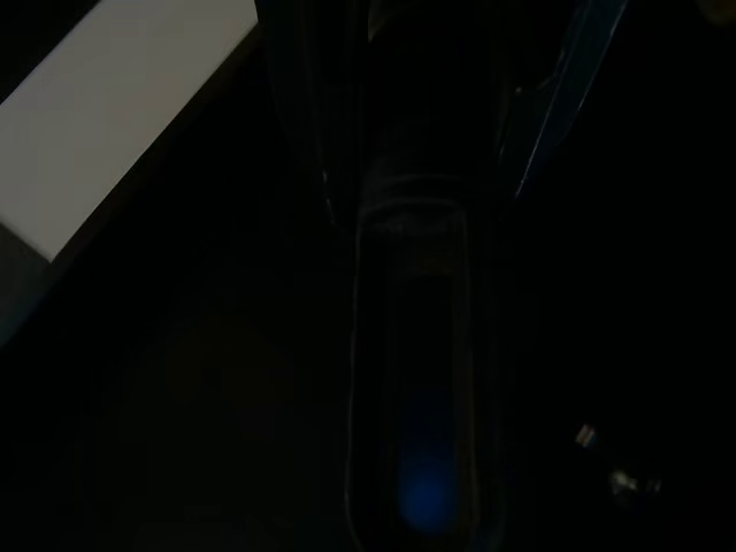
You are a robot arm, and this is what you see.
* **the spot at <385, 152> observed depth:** 7cm.
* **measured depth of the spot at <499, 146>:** 7cm.
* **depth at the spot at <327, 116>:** 7cm.
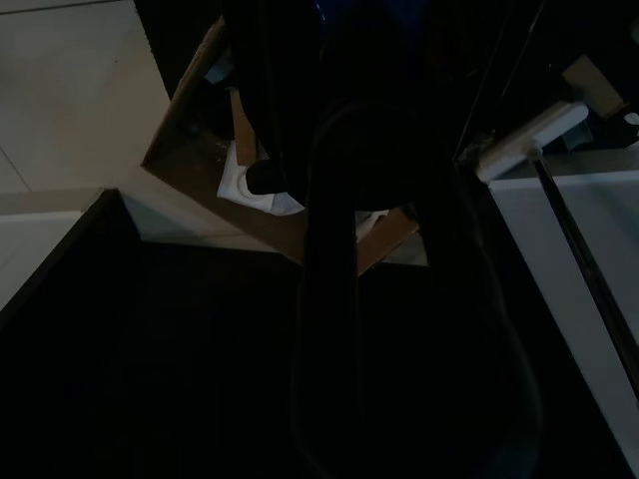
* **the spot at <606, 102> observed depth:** 78cm.
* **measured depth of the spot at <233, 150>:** 71cm.
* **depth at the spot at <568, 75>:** 76cm.
